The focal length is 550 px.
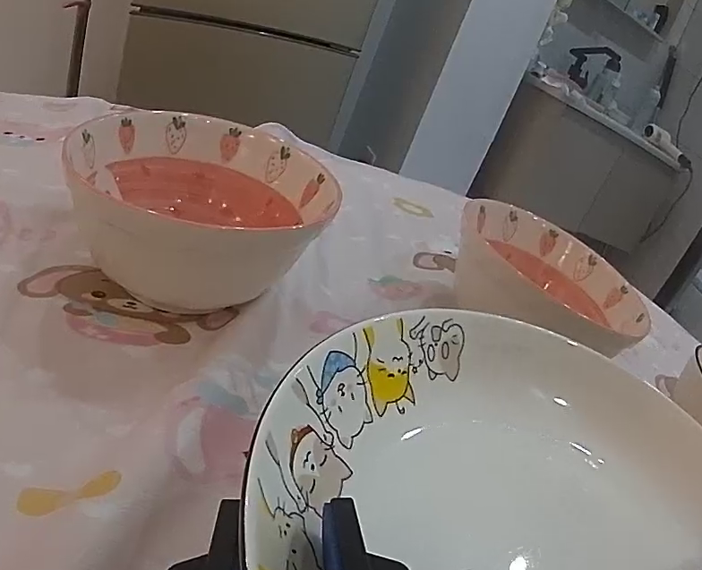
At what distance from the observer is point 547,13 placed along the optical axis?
1.319 meters

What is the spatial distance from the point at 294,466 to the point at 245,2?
1.173 meters

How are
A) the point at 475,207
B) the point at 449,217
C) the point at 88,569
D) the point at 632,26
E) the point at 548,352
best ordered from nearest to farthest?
the point at 88,569, the point at 548,352, the point at 475,207, the point at 449,217, the point at 632,26

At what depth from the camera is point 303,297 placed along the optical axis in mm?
274

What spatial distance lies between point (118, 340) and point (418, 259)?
0.211 metres

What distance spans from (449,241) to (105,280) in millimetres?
261

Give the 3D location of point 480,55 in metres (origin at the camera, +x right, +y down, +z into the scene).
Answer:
(0.353, -0.617, 1.358)

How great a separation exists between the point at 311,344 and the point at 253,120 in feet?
3.615

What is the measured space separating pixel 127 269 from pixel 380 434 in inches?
4.50

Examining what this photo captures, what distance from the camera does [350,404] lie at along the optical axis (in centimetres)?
16.1

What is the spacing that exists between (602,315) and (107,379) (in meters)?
0.270

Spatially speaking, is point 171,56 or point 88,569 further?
point 171,56

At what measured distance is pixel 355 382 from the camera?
164mm

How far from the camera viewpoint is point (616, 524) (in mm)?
180

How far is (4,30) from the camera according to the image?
1.264m

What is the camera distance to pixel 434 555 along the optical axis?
0.490ft

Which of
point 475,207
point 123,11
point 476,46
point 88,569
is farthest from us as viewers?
point 476,46

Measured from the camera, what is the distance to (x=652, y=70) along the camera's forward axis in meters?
1.966

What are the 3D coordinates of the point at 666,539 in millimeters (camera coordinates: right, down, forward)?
(127, 92, 173)

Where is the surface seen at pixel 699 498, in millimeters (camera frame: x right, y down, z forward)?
(143, 77, 177)

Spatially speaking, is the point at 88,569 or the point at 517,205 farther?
the point at 517,205

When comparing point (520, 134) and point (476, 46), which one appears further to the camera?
point (520, 134)

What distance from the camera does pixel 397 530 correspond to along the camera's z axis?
14.9 centimetres
